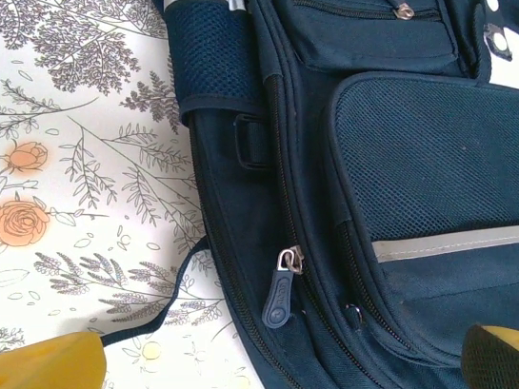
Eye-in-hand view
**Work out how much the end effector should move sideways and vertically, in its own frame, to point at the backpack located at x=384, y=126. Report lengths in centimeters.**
Right: 5.4 centimeters and up: 2.6 centimeters

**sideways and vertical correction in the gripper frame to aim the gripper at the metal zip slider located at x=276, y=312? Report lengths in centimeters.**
Left: 0.3 centimeters and down: 5.0 centimeters

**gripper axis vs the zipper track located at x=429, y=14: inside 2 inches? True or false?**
False

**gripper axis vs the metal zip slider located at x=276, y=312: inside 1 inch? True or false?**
False

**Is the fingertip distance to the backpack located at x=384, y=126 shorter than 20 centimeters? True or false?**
True

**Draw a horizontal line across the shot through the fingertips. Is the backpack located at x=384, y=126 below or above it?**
Above

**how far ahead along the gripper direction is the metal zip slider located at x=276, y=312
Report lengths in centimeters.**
7.0 centimeters

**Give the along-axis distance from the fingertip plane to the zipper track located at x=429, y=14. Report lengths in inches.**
8.4 inches

